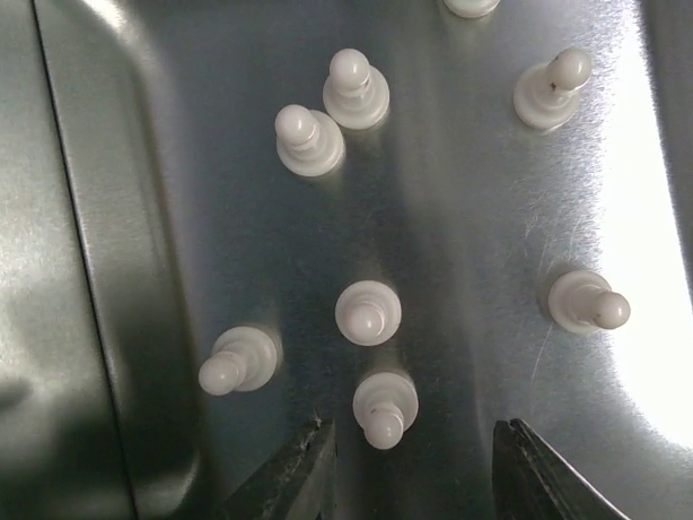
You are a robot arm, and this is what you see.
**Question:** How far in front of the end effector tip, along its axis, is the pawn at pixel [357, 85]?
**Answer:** 4.1cm

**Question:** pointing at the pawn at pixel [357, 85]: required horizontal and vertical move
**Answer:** 1.3cm left; 6.3cm up

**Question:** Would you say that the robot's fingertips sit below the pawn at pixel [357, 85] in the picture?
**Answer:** yes

